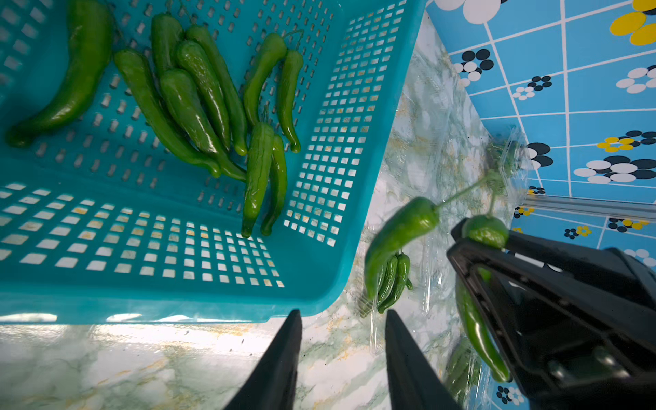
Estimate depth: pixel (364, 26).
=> The depth of pixel (364, 26) is 28.6 centimeters.
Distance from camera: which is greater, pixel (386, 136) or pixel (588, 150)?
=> Of pixel (386, 136) and pixel (588, 150), the more remote from the camera is pixel (588, 150).
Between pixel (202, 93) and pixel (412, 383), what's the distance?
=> In the real scene, pixel (202, 93) and pixel (412, 383) are separated by 23.9 centimeters, point to point.
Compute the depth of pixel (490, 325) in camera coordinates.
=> From where the picture was taken, pixel (490, 325) is about 12.7 centimeters away.
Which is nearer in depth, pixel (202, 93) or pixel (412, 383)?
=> Comparing pixel (202, 93) and pixel (412, 383), the smaller distance from the camera belongs to pixel (412, 383).
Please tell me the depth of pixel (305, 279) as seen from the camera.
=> By my estimate, pixel (305, 279) is 20.7 centimeters from the camera.
